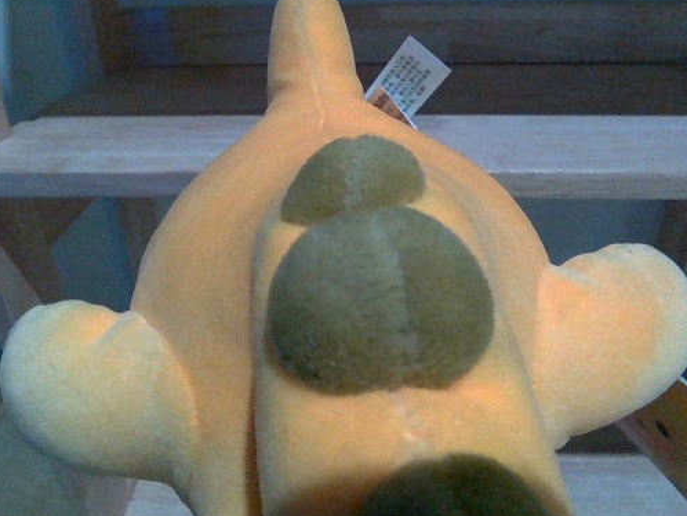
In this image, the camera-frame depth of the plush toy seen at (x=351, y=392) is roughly 6.4 cm.
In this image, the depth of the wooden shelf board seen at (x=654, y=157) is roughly 32.1 cm.
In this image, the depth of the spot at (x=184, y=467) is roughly 12.4 cm.
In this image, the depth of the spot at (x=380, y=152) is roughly 7.6 cm.
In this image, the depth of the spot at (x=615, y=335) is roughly 14.4 cm.
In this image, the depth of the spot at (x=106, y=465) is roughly 13.1 cm.
